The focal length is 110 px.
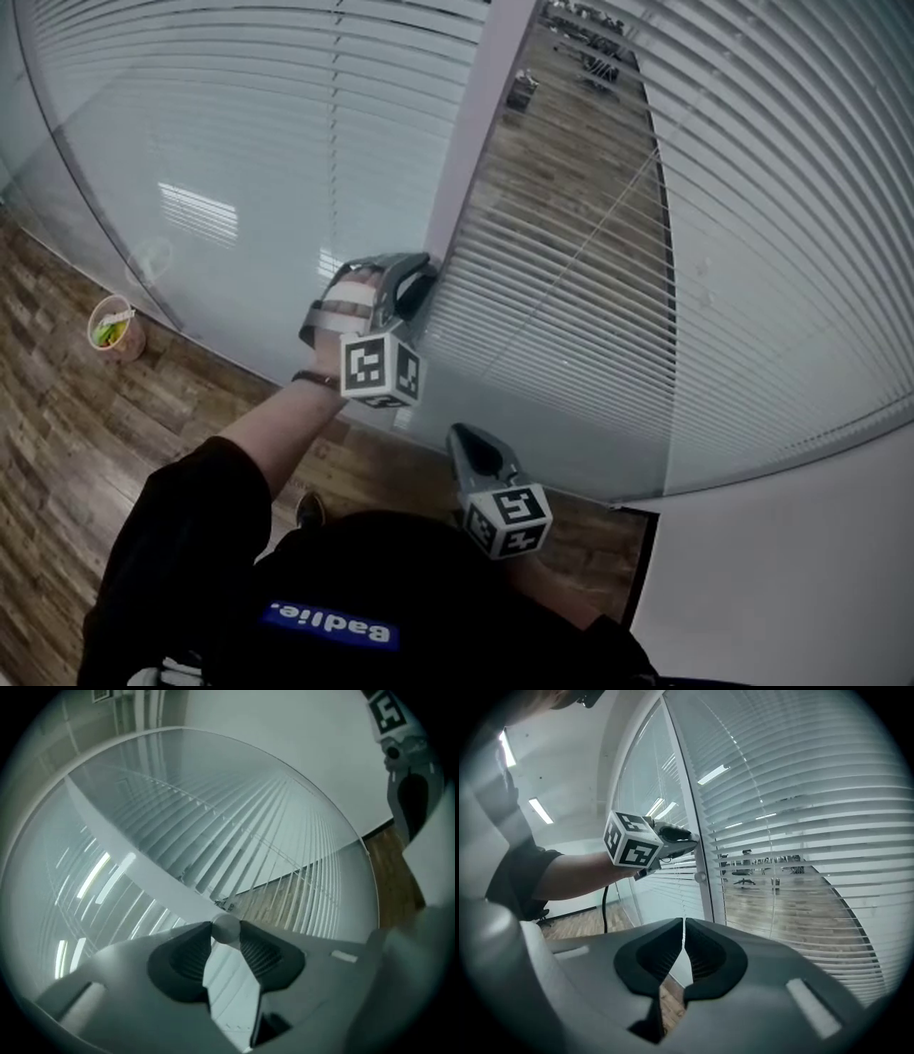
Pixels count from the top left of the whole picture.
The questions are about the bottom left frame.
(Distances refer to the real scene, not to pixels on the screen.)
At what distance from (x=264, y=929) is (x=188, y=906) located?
0.234 ft

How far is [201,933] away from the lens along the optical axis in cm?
8.0

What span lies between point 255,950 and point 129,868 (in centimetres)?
14.7

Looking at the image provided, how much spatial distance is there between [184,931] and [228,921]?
0.147 feet

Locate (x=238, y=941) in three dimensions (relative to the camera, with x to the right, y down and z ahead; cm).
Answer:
(1.2, 7.4, 9.9)

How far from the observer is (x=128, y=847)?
0.333 ft

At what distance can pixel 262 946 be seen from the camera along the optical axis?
0.07 metres

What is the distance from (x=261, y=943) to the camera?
0.07 meters

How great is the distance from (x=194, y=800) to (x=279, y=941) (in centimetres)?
25.1

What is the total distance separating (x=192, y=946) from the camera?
67mm

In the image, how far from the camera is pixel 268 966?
5.5 cm

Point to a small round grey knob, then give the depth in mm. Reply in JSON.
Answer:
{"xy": [226, 929], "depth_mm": 99}

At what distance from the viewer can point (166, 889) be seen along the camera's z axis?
0.10 meters

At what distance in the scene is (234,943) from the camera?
0.10 metres

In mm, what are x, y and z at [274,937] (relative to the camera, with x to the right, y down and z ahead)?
(31, 44, 61)
